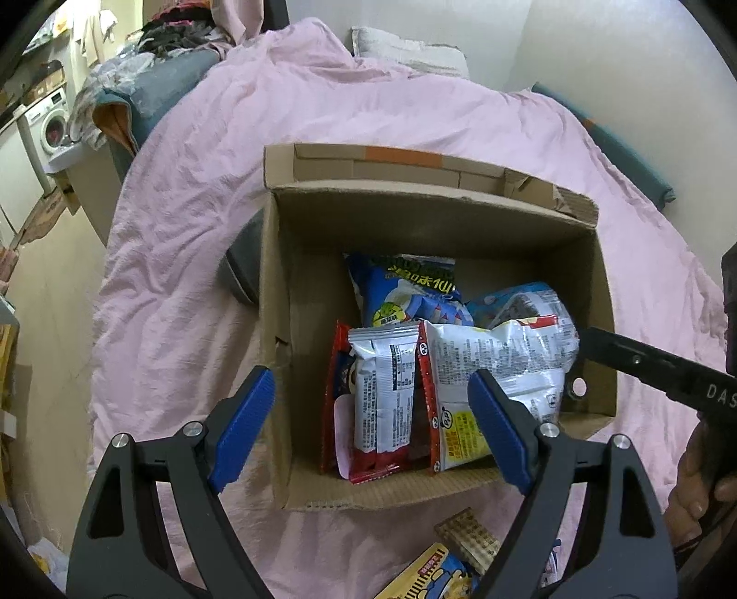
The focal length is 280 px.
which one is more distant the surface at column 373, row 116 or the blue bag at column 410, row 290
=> The surface at column 373, row 116, I'd say.
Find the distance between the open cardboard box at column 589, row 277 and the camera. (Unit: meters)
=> I'd say 0.212 m.
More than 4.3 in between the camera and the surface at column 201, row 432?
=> No
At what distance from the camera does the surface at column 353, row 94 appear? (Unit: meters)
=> Estimated at 0.640 m.
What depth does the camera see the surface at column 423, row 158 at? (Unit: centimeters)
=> Roughly 32.4 cm from the viewpoint.
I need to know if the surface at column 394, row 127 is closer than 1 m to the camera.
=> Yes
